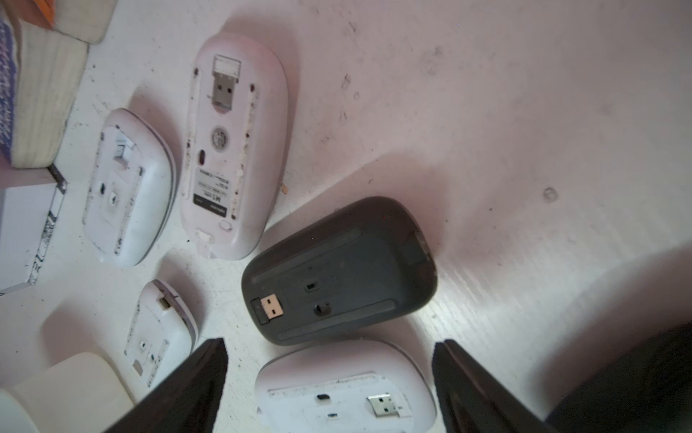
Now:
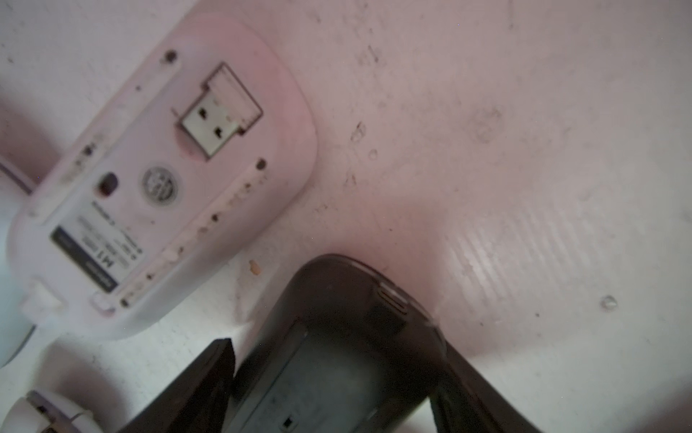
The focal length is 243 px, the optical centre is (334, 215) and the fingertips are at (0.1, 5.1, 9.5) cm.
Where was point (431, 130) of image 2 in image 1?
[394, 71]
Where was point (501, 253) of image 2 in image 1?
[454, 159]
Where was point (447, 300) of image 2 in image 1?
[418, 202]
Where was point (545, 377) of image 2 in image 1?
[505, 266]
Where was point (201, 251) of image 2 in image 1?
[252, 162]
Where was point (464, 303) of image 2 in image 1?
[431, 204]
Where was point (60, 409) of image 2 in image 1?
[169, 290]
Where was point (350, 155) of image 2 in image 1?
[342, 98]
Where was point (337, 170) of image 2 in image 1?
[334, 110]
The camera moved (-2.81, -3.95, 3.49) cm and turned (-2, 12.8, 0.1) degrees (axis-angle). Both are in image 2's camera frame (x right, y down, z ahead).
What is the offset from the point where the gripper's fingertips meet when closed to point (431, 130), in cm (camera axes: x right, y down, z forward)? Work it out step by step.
In image 1: (394, 71)
Lens distortion: small
Corrected for the turn = (394, 71) rotated by (2, -12.8, -0.1) degrees = (339, 64)
Parallax in x = 339 - 431 = -92 px
Pixels from centre = 339 - 334 = 5 px
Depth = (focal length · move right - pixels from centre · move ahead) / parallax = (243 · (-2.81) - 5 · 3.49) / (-92) = (-682.83 - 17.45) / (-92) = -700.28 / (-92) = 7.6 cm
Right of the camera ≈ 3.0 cm
Down from the camera ≈ -2.5 cm
From the fingertips = (right, down, depth) - fingertips = (3.0, -2.5, 7.6) - (0.1, 5.1, 9.5) = (2.9, -7.6, -1.9) cm
Between the fingers? no
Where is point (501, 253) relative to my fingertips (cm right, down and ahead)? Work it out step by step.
In image 1: (454, 159)
Lens distortion: small
Corrected for the turn = (454, 159) rotated by (2, -12.8, -0.1) degrees = (393, 155)
Parallax in x = 393 - 501 = -108 px
Pixels from centre = 393 - 334 = 59 px
Depth = (focal length · move right - pixels from centre · move ahead) / parallax = (243 · (-2.81) - 59 · 3.49) / (-108) = (-682.83 - 205.91) / (-108) = -888.74 / (-108) = 8.2 cm
Right of the camera = (x - centre x) · depth / focal length = (501 - 334) · 8.2 / 243 = 5.6 cm
Down from the camera = (y - centre y) · depth / focal length = (253 - 215) · 8.2 / 243 = 1.3 cm
From the fingertips = (right, down, depth) - fingertips = (5.6, 1.3, 8.2) - (0.1, 5.1, 9.5) = (5.5, -3.8, -1.3) cm
Between the fingers? no
